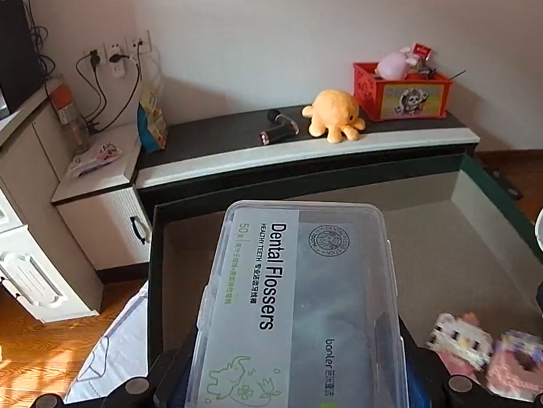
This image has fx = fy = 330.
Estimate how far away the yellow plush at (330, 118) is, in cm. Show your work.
Real size ≈ 16.7 cm
Opposite edges: (309, 126), (358, 108)
Apparent size = √((358 - 309)² + (126 - 108)²) = 52 px
Distance = focal length × real size / apparent size = 330 × 16.7 / 52 = 106.0 cm
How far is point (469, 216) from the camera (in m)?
0.290
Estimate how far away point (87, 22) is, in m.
0.782
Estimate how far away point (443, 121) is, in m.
1.118
